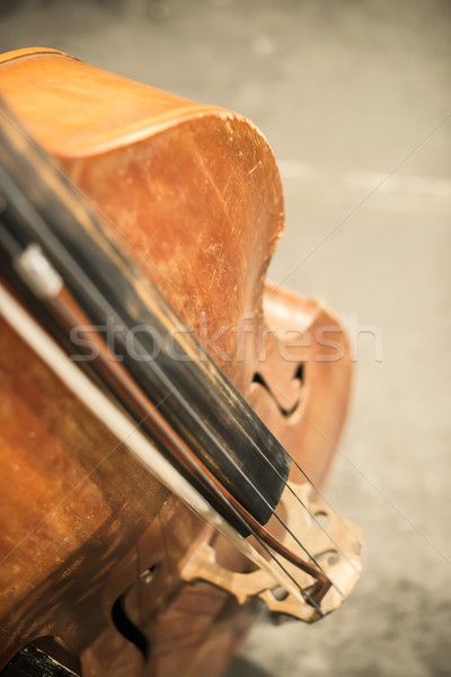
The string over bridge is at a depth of 71.9 cm.
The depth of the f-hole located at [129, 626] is 71.1 cm.
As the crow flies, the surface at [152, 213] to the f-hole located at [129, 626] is 38.1 cm.
